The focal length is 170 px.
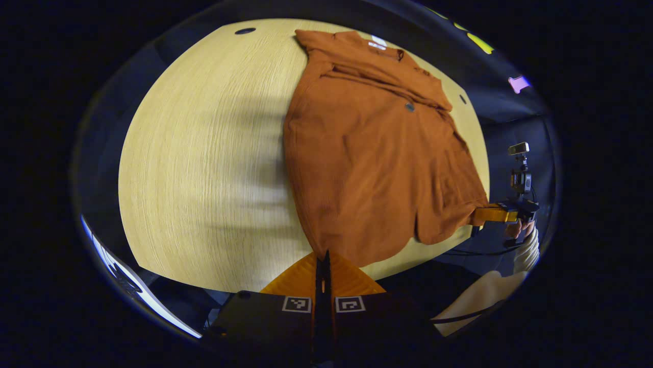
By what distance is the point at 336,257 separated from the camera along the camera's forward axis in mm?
121

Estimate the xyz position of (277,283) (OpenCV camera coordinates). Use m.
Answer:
(-0.029, 0.068, 0.082)

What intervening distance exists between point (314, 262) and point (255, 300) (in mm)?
62

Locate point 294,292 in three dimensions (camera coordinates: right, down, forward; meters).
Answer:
(-0.018, 0.069, 0.075)

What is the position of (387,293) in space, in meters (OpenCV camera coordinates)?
(0.034, 0.064, 0.065)

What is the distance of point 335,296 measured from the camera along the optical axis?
0.067 meters

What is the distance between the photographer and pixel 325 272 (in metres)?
0.100

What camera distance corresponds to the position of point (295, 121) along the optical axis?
166 mm

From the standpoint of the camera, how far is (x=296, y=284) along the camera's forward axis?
0.275 feet

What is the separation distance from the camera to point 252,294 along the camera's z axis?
63mm

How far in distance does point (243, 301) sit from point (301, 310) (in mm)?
30

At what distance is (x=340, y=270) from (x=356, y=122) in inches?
7.42

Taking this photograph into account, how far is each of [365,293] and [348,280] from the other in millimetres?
18

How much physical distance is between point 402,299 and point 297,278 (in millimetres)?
66

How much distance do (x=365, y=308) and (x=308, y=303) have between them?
27 millimetres

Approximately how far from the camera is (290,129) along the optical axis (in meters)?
0.164

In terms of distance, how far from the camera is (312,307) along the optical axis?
0.058 meters

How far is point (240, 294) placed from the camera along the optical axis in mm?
61
